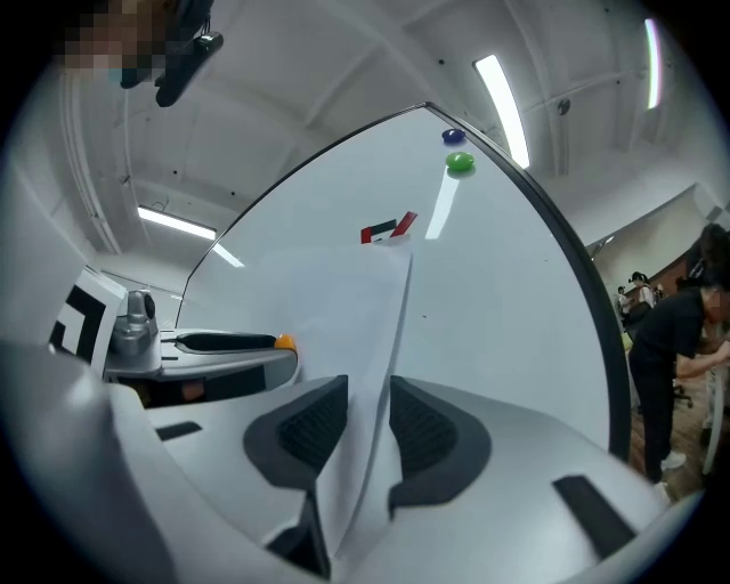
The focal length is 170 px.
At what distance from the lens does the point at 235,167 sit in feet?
5.965

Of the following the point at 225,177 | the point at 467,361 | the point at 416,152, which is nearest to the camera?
the point at 467,361

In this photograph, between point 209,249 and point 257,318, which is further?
point 209,249

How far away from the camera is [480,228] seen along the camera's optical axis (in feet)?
0.394

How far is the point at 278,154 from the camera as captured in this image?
185.5 centimetres

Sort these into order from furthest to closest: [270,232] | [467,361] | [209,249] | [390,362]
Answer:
[209,249] > [270,232] > [390,362] > [467,361]

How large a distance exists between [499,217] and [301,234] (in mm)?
230

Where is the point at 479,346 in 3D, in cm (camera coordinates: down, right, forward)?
(3.5, 7.1, 9.5)

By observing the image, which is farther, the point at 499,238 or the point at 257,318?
the point at 257,318

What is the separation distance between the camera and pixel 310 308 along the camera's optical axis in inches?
6.59

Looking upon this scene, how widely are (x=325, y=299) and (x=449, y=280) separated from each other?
11.1 centimetres

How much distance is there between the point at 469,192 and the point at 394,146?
6.31 inches

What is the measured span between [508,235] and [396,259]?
0.093 metres

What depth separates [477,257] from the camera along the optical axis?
11.5cm

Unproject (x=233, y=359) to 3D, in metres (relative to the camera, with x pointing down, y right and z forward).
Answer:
(0.045, -0.088, 0.091)

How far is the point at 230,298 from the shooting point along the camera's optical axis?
269 millimetres

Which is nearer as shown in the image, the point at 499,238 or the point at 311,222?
the point at 499,238

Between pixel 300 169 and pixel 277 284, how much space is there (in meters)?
0.320

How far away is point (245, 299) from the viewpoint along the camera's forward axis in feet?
0.781

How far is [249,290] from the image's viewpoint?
242 mm

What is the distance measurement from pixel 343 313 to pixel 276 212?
286mm

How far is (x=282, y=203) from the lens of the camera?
308mm

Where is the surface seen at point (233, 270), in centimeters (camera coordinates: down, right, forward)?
(-4.2, -28.5, 30.9)
